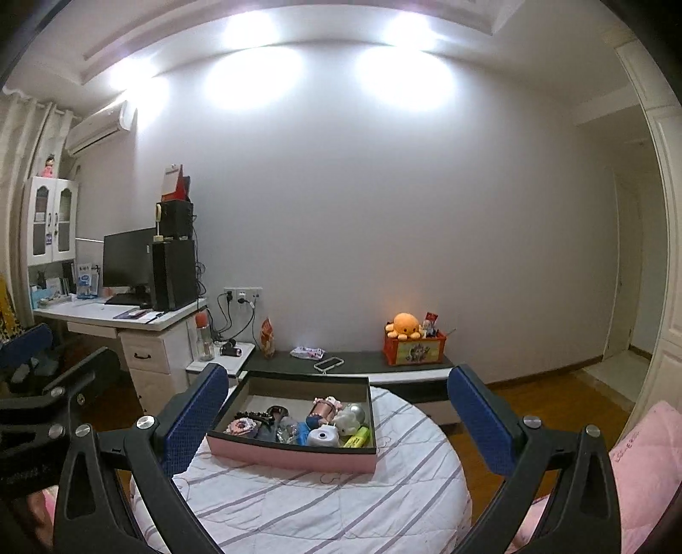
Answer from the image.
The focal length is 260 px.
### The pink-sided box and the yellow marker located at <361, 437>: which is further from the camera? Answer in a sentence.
Comparing the pink-sided box with the yellow marker located at <361, 437>, the object at greater depth is the pink-sided box.

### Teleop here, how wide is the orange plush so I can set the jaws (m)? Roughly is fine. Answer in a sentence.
The physical width of the orange plush comes out to 0.19 m.

